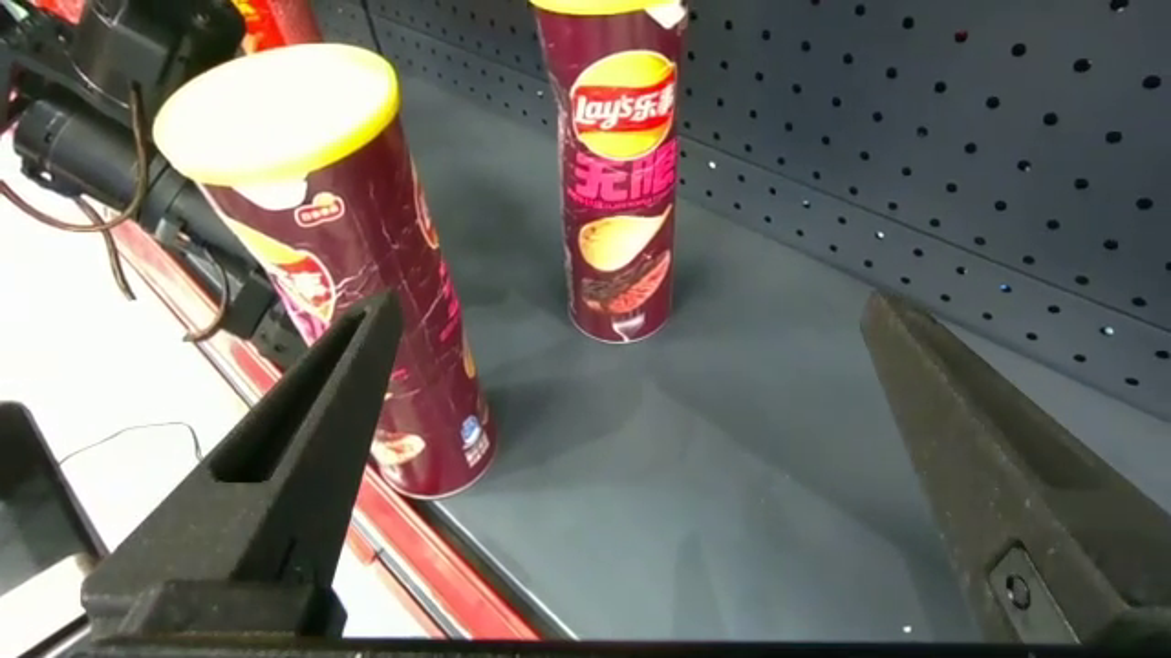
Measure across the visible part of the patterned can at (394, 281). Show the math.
Actual span ≈ 18.6 cm
Opposite edges: (242, 59), (489, 420)
Span in the image = sqrt((489 - 242)^2 + (420 - 59)^2) = 437 px
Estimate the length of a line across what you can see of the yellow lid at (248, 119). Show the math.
Actual span ≈ 6.8 cm
Opposite edges: (153, 135), (397, 95)
Span in the image = sqrt((397 - 153)^2 + (135 - 95)^2) = 247 px
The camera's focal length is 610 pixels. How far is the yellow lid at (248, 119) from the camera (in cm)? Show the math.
Depth = focal length * actual span / span in the image = 610 * 6.8 / 247 = 16.8 cm
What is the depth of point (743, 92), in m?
0.378
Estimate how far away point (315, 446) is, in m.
0.083
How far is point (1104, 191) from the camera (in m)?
0.279
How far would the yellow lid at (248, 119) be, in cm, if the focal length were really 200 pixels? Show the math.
Depth = focal length * actual span / span in the image = 200 * 6.8 / 247 = 5.5 cm
